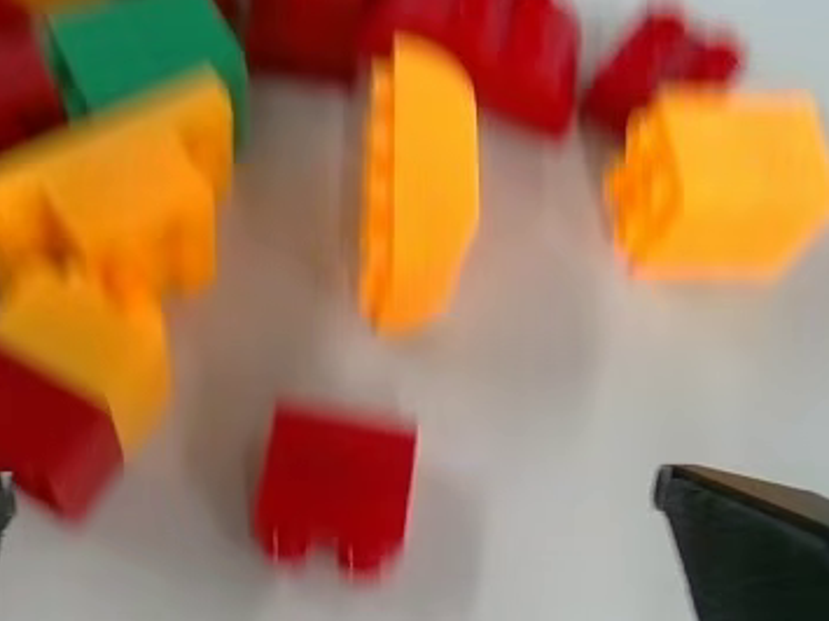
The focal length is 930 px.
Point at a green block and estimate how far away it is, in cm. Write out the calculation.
Pixel: (143, 38)
Endpoints: (47, 53), (241, 53)
Size in pixels = 241 - 47 = 194 px
True size ~ 4.1 cm
Depth = focal length * true size / size in pixels = 930 * 4.1 / 194 = 19.7 cm
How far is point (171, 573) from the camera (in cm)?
17.5
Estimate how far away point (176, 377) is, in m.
0.193
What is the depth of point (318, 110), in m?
0.224
